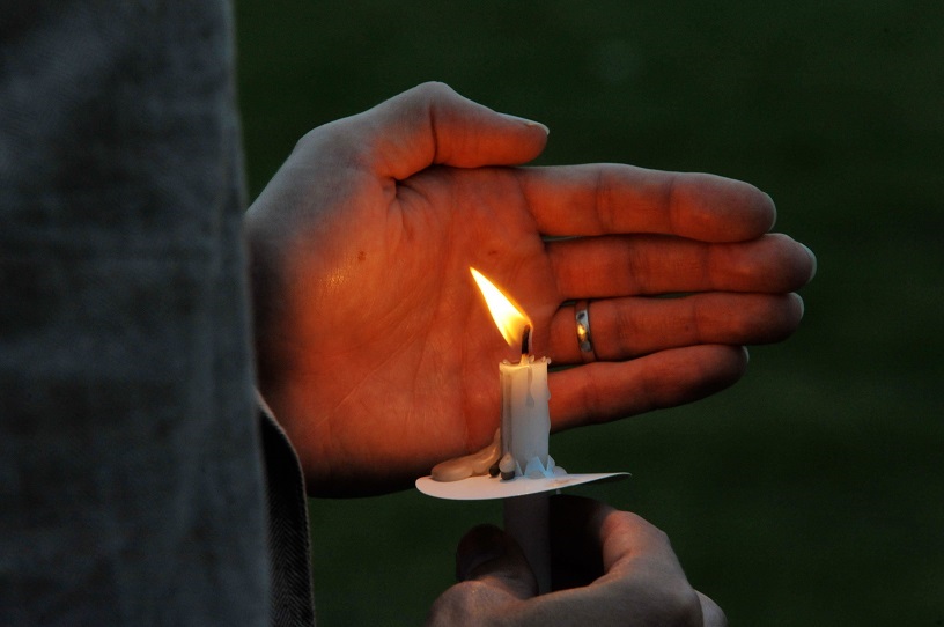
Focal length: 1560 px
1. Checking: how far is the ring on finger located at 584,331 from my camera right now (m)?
Estimated at 0.543 meters.
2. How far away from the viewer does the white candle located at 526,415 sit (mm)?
The white candle located at 526,415 sits about 444 millimeters away.
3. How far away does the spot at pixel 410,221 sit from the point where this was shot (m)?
0.538 meters, roughly.
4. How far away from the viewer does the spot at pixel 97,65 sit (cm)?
Close to 29.1 centimeters.
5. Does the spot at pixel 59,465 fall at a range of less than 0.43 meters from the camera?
yes
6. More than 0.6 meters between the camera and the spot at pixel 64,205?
no
